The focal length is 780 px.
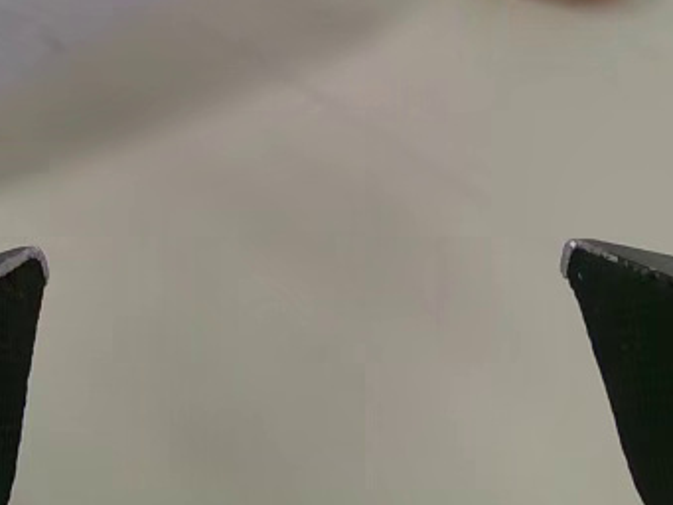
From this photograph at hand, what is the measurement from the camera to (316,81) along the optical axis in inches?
12.66

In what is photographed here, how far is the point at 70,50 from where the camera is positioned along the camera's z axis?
0.30 m

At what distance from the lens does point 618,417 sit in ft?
0.32

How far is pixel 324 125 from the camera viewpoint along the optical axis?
0.31m

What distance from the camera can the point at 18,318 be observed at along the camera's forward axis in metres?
0.09

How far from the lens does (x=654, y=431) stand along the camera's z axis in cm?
8.8

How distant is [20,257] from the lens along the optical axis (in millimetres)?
92

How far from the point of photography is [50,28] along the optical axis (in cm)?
28.8
